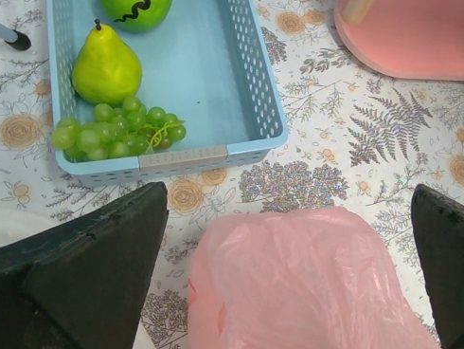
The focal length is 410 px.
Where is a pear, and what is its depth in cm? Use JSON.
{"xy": [107, 70], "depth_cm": 40.2}
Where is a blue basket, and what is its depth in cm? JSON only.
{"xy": [207, 79], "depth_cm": 50.2}
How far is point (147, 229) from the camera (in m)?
0.129
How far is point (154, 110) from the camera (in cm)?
42.7
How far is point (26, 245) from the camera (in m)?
0.088
